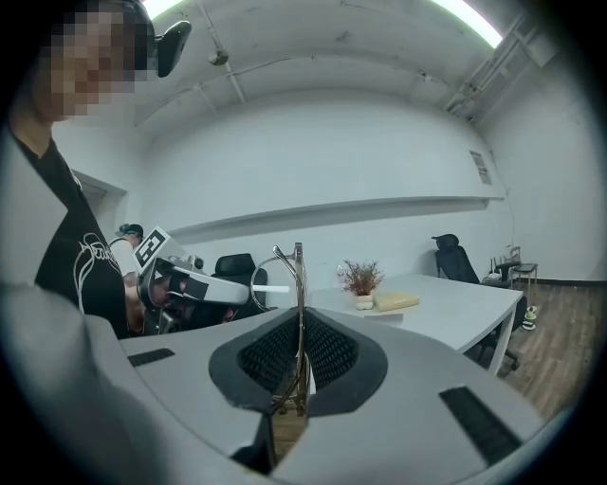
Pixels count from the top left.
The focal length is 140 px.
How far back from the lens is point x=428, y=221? 1.3 meters
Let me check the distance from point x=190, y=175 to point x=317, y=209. 1.5 meters
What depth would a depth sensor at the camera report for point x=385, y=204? 1.3 meters
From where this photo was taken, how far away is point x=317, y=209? 1.3 meters
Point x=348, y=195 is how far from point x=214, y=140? 1.6 meters
